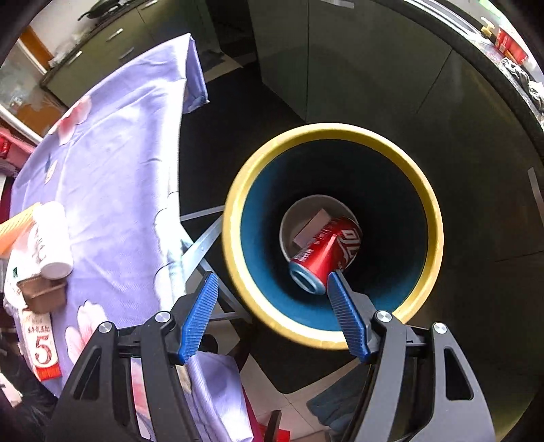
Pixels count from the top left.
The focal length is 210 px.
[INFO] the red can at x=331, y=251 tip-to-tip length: 12.0 cm.
